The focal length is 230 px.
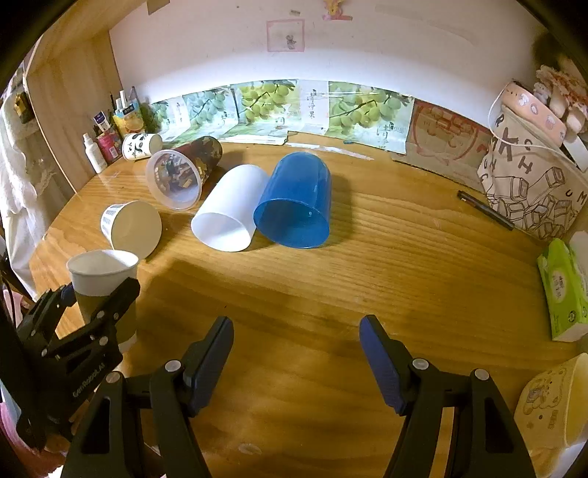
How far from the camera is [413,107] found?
0.293 metres

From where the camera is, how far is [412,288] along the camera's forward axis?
19.9 cm

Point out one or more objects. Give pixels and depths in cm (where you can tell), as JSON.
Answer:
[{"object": "green tissue pack", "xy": [562, 290]}, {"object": "printed bag", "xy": [532, 176]}, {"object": "pen", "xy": [484, 209], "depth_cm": 25.0}, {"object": "wooden table", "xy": [386, 276], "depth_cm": 20.8}]

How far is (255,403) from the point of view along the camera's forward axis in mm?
150

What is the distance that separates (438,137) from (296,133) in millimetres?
272

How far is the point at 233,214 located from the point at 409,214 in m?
0.206

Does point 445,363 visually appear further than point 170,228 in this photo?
No

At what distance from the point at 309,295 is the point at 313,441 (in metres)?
0.127

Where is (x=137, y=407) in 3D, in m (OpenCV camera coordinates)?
(-0.060, 0.055, 0.055)

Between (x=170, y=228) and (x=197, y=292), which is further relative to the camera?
(x=170, y=228)

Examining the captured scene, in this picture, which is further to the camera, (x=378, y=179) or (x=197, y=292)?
(x=378, y=179)

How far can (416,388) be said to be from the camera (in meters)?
0.062

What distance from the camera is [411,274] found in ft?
0.680

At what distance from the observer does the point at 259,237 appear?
0.242m

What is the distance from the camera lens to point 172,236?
253 mm

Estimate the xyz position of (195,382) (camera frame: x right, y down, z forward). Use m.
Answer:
(-0.035, 0.042, 0.064)

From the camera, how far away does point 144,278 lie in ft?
0.721

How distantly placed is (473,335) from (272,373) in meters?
0.193
